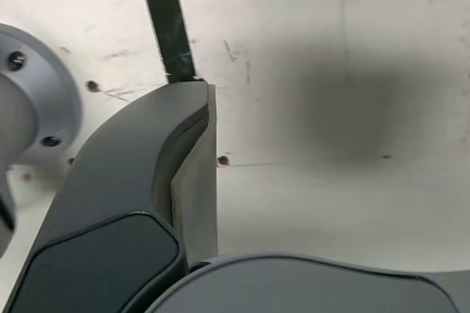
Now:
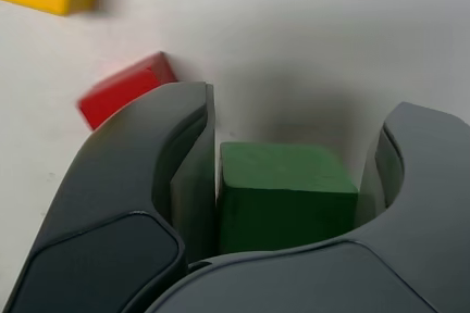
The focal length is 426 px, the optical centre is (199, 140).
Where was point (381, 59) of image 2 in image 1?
out of view
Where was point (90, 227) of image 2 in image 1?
on the gripper
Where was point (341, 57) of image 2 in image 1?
out of view
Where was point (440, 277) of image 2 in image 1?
on the gripper
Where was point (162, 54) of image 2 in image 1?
out of view
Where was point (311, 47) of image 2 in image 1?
out of view
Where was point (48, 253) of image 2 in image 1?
on the gripper
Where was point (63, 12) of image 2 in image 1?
out of view
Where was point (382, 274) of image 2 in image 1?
on the gripper
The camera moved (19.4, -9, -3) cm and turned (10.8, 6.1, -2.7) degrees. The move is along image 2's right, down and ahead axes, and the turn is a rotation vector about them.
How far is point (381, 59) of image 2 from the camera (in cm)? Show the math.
In image 1: out of view, so can't triangulate
Depth: about 22.4 cm
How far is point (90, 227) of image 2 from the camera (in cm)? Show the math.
In image 1: it moves with the camera, so can't triangulate
Depth: about 7.5 cm
